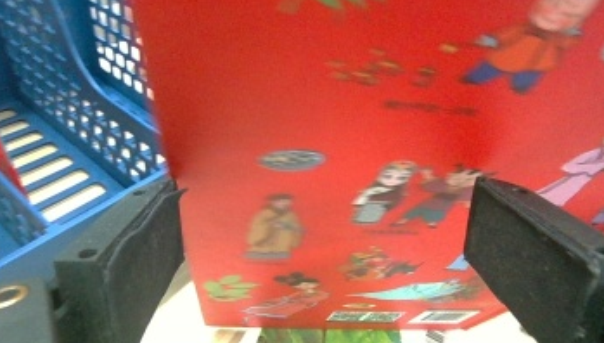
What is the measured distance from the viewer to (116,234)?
2.71 inches

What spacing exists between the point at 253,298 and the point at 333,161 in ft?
0.419

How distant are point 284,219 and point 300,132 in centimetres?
4.4

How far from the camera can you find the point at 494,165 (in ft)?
0.319

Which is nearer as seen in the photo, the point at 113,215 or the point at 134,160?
the point at 113,215

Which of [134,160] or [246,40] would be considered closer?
[246,40]

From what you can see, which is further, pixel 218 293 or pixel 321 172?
pixel 218 293

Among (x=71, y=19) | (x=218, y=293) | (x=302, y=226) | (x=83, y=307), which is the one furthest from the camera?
(x=71, y=19)

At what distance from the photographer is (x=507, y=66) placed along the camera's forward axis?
88 millimetres

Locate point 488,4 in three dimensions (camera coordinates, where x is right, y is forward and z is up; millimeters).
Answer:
(31, 64, 28)

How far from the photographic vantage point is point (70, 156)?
31.8 centimetres

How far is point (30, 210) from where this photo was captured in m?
0.177

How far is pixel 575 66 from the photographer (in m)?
0.089

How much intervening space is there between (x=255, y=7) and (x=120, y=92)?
1.306 ft

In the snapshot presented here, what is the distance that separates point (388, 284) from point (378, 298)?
0.72 inches

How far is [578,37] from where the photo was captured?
83mm

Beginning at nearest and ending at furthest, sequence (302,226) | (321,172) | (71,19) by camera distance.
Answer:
1. (321,172)
2. (302,226)
3. (71,19)

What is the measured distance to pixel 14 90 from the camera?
357 mm

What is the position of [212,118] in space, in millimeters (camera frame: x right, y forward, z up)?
(-20, 81, 11)

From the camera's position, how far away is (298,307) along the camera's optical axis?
0.208 meters

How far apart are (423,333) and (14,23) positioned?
38.4 cm

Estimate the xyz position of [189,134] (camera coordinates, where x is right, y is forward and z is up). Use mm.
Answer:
(-26, 84, 8)

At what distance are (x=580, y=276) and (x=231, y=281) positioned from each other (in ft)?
0.469
